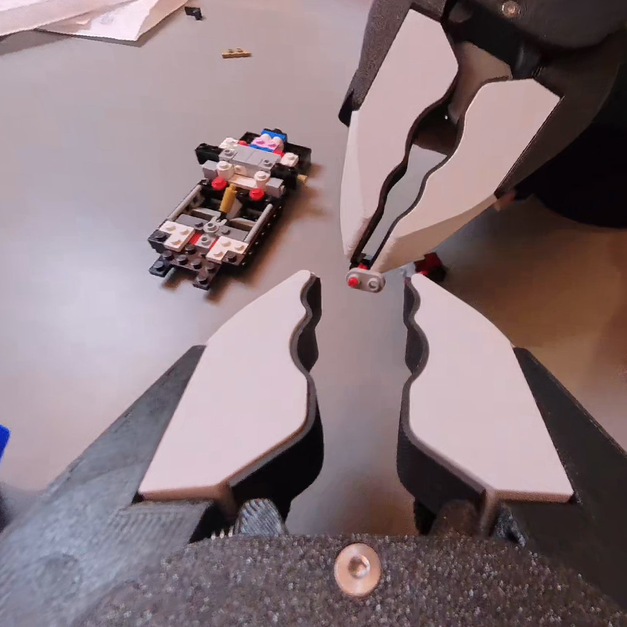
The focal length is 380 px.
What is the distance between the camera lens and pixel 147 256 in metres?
0.225

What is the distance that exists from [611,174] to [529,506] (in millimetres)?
270

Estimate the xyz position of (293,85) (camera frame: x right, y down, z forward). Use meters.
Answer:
(-0.015, -0.196, 0.330)

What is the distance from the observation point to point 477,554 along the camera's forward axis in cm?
4.8

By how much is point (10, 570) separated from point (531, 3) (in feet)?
0.636

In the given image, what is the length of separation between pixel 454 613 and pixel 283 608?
20 millimetres

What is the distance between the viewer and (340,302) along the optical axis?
0.204 metres

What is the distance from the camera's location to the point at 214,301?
207 millimetres

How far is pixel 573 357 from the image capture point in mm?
181

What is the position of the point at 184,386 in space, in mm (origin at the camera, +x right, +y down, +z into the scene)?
(-26, 15, 85)

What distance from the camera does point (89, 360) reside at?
190 millimetres

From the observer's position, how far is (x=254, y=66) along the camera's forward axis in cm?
34.7

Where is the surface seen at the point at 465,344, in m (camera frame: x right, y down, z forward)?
(0.038, 0.008, 0.090)

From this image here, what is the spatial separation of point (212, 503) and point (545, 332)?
0.190 metres

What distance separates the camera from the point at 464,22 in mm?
131

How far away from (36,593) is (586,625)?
6.8cm

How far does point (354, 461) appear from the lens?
160mm
